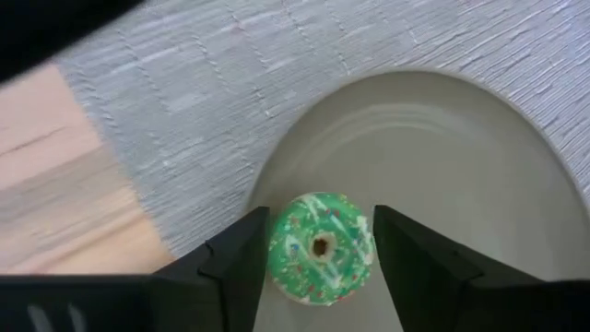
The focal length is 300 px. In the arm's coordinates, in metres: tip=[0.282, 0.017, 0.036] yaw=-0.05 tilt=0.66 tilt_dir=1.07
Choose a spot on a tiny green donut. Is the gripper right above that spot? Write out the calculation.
Tiny green donut: at (323, 244)
Spot straight below the gripper: (306, 224)
Gap right in the picture ≈ 0.009 m
Gap up in the picture ≈ -0.009 m
Picture right, in the arm's axes = (cos(yaw), sin(yaw)) = (cos(-0.05), sin(-0.05)) = (0.999, -0.050)
Picture up, in the arm's axes = (-sin(yaw), cos(yaw)) = (0.050, 0.999)
Move = gap right × picture right + gap up × picture up = 0.009 × (0.999, -0.050) + (-0.009) × (0.050, 0.999) = (0.009, -0.009) m
Target = tip + move = (0.282, 0.017) + (0.009, -0.009) = (0.291, 0.008) m
Distance to move = √(0.009² + (-0.009)²) = 0.013 m
Lined up (within 0.02 m)? 0.013 < 0.02, so yes
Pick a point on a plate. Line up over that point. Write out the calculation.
Plate: at (412, 142)
Spot straight below the gripper: (306, 224)
Gap right in the picture ≈ 0.068 m
Gap up in the picture ≈ 0.046 m
Picture right, in the arm's axes = (cos(yaw), sin(yaw)) = (cos(-0.05), sin(-0.05)) = (0.999, -0.050)
Picture up, in the arm's axes = (-sin(yaw), cos(yaw)) = (0.050, 0.999)
Move = gap right × picture right + gap up × picture up = 0.068 × (0.999, -0.050) + 0.046 × (0.050, 0.999) = (0.070, 0.043) m
Target = tip + move = (0.282, 0.017) + (0.070, 0.043) = (0.352, 0.060) m
Distance to move = √(0.070² + 0.043²) = 0.082 m
Already lined up (within 0.02 m)? 0.082 ≥ 0.02, so no
